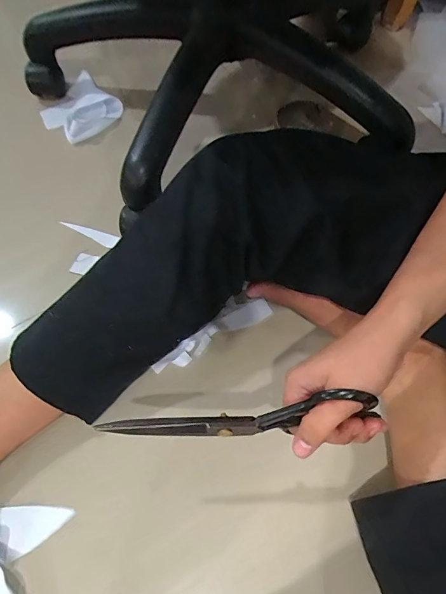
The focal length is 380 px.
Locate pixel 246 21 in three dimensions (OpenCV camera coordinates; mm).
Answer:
(33, -377, 524)

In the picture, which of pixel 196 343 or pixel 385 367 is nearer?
pixel 385 367

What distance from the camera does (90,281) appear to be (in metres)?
0.409

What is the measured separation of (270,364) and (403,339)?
0.184 meters

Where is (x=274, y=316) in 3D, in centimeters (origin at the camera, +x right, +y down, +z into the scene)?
(6.4, 2.5, 47.0)

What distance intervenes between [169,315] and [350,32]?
709 mm

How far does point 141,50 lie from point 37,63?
22.4 centimetres

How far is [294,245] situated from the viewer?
1.243 ft

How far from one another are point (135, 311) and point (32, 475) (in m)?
0.194

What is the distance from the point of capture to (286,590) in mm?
356

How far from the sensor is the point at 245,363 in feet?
1.471

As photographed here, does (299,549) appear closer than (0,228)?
Yes

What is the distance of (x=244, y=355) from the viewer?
452 millimetres

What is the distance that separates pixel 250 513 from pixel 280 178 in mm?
336

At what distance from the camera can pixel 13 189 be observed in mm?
515

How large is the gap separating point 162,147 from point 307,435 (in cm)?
35.9

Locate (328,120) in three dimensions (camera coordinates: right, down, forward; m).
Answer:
(0.162, -0.271, 0.588)

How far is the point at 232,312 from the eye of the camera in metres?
0.473

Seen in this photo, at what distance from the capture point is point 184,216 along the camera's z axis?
370 mm

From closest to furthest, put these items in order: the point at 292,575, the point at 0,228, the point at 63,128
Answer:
the point at 292,575
the point at 0,228
the point at 63,128

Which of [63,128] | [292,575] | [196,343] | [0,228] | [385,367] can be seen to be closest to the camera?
[385,367]

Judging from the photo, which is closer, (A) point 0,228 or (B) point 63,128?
(A) point 0,228

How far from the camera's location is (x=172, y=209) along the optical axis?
1.244ft
